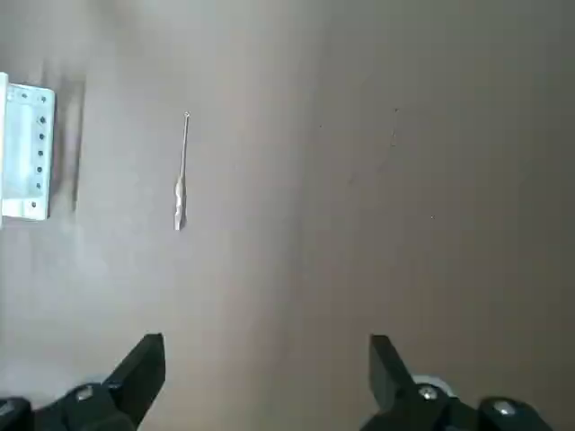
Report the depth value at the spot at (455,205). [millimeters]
Maybe 564 mm.
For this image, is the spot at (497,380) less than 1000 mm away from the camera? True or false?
true
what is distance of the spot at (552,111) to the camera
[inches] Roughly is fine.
Approximately 21 in.
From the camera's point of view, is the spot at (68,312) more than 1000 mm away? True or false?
false
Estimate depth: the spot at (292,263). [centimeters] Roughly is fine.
Looks like 59 cm.
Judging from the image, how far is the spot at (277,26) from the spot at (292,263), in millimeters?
~384 mm
